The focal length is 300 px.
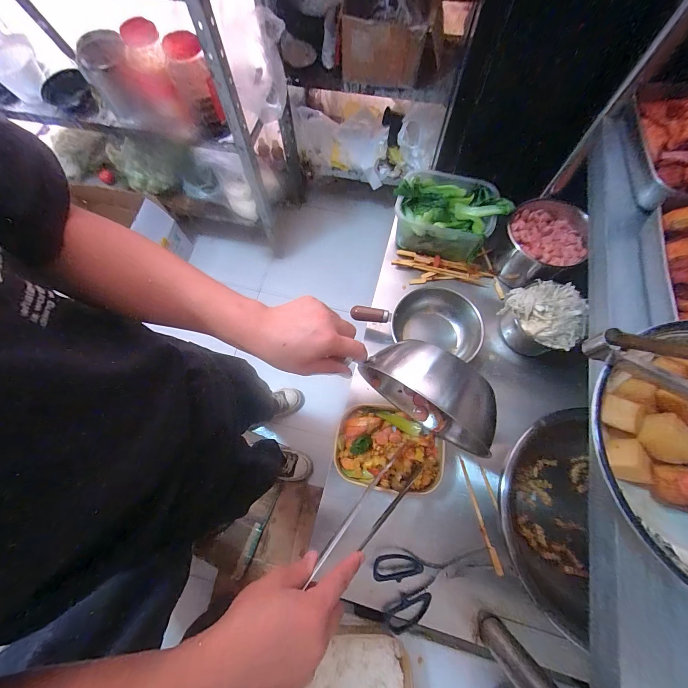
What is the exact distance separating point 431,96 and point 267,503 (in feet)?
5.658

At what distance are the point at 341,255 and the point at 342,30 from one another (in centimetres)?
100.1

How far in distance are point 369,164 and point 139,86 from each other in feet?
3.032

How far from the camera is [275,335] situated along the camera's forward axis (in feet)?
1.043

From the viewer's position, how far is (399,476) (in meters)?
0.436

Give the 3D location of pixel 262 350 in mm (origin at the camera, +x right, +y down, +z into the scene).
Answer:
(-88, 7, 322)

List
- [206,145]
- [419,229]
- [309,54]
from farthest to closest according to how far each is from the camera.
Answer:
[309,54]
[206,145]
[419,229]

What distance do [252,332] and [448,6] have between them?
175.7 cm

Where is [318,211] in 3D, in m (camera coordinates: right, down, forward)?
(-0.147, -0.764, 1.728)

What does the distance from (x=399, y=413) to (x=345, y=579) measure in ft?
0.782

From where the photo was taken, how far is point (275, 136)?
133.5cm

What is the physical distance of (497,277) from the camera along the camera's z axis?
0.631 meters

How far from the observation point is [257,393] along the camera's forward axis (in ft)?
2.144

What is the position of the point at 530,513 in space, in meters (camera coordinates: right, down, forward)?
(0.298, 0.271, 0.479)

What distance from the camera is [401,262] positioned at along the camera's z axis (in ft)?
2.111

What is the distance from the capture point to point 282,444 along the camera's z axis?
1274 millimetres

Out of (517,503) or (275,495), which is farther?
(275,495)

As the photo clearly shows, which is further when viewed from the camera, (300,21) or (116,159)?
(116,159)

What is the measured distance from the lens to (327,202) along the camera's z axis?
166.9cm

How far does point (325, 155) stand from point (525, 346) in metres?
1.383

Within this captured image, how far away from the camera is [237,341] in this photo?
1.053 feet

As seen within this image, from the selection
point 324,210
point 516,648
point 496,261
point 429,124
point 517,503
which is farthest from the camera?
point 324,210

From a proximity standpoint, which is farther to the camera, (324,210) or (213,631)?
(324,210)
